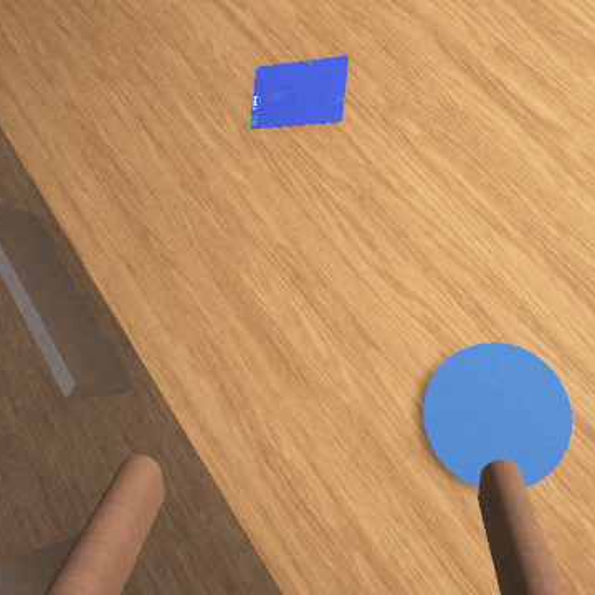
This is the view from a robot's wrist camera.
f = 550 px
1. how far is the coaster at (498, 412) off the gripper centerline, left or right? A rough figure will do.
right by 0.09 m
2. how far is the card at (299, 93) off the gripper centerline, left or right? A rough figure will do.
left by 0.04 m
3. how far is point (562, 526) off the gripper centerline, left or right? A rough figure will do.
right by 0.13 m
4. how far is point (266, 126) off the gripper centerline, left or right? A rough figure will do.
left by 0.07 m
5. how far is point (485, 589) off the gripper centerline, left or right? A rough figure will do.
right by 0.09 m
